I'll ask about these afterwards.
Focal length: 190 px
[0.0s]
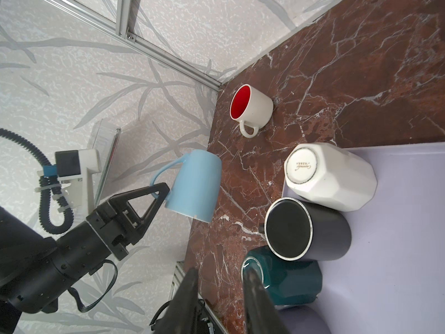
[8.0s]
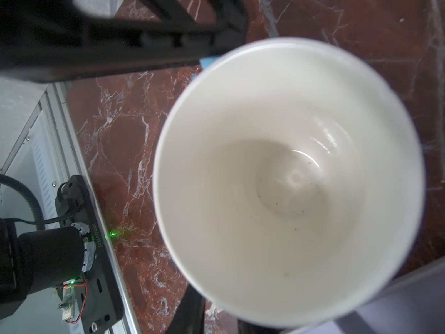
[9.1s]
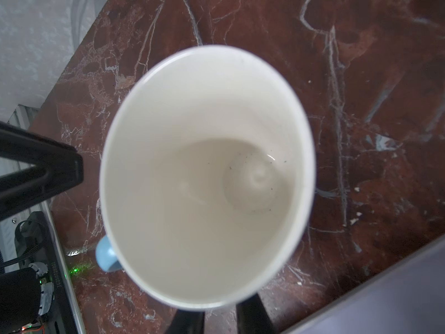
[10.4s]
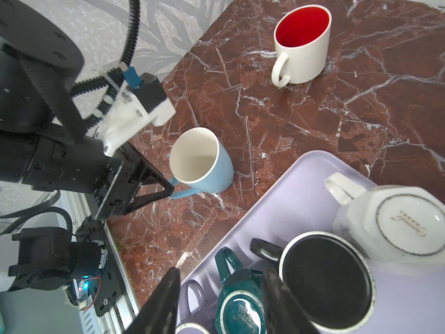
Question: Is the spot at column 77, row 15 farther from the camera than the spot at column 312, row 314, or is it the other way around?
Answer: spot at column 77, row 15

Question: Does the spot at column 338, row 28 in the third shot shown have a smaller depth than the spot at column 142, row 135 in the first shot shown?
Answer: Yes.

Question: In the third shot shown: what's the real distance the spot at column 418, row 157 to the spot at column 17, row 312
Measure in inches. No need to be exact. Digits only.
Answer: 16

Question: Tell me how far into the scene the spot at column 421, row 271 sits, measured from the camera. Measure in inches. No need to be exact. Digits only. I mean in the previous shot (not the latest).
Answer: 4

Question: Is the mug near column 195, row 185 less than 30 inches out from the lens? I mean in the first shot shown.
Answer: Yes.

